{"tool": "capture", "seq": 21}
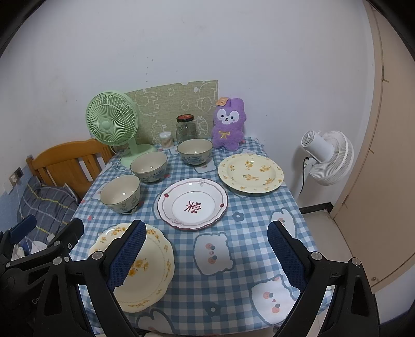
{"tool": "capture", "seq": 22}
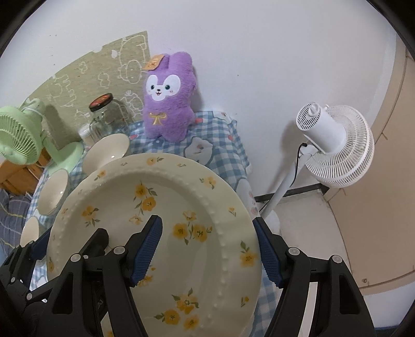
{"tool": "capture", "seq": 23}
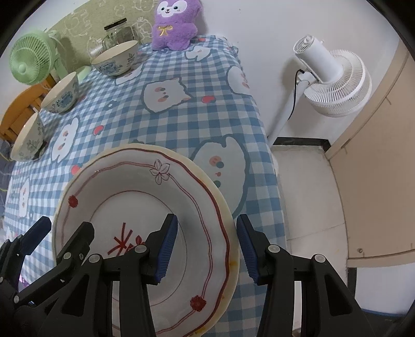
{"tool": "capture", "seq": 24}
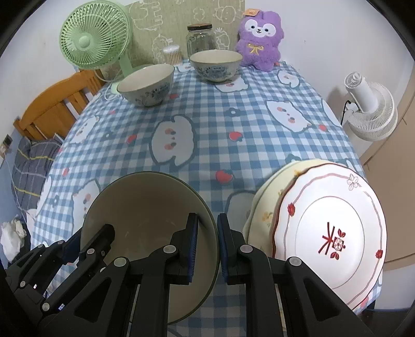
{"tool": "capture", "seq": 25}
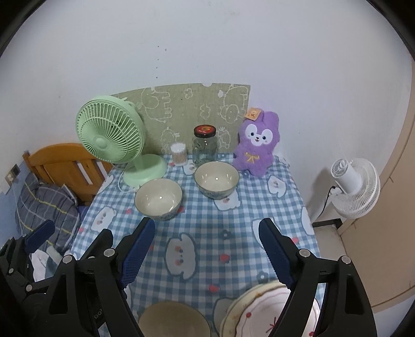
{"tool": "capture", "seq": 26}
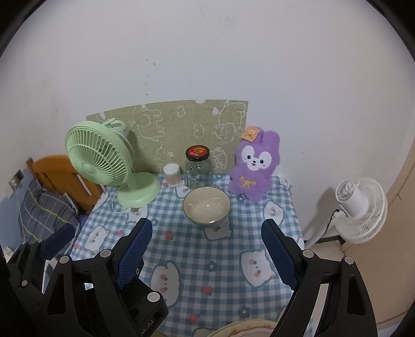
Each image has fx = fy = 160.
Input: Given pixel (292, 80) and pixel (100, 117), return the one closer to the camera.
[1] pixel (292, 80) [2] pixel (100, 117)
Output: [1]
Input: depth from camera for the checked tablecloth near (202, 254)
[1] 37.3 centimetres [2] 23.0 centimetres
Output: [1]
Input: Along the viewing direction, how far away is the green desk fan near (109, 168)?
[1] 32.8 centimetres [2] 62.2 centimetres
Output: [1]
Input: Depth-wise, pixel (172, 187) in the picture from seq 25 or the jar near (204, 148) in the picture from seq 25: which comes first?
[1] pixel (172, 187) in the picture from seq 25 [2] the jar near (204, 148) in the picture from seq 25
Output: [1]
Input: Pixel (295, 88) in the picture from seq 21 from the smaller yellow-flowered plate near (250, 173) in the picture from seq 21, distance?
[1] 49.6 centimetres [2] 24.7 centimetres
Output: [1]
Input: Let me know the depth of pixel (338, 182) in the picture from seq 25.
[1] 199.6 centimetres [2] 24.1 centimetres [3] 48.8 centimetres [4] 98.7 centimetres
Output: [3]
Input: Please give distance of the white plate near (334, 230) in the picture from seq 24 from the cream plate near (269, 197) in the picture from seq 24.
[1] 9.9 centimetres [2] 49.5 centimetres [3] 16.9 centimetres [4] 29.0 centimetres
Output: [1]
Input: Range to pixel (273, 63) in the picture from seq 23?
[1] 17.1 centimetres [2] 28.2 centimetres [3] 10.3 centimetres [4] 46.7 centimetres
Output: [4]
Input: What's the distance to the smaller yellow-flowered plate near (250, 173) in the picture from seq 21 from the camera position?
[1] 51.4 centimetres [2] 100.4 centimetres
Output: [1]
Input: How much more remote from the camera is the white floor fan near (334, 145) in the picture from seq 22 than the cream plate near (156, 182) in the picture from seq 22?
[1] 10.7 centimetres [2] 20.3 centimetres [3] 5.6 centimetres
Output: [2]
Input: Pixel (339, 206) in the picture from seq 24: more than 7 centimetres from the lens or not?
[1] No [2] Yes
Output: [2]
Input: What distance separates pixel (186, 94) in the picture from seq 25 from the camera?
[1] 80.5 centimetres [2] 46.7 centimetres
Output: [2]
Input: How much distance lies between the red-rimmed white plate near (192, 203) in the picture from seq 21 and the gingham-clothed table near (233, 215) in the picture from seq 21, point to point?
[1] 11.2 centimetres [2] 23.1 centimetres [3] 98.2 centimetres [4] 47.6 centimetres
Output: [1]
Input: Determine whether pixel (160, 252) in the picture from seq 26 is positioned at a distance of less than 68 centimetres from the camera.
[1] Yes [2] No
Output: [1]
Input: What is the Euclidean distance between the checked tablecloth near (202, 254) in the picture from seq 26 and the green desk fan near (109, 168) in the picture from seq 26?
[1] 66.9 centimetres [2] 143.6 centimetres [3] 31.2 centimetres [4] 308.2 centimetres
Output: [3]
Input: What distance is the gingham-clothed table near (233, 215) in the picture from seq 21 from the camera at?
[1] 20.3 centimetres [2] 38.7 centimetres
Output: [2]
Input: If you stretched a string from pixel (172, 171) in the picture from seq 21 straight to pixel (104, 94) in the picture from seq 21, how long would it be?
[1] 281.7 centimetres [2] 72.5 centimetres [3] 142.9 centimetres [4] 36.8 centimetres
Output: [4]
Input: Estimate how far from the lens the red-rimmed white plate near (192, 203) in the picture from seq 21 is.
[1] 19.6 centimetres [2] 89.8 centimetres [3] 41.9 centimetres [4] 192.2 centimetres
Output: [3]
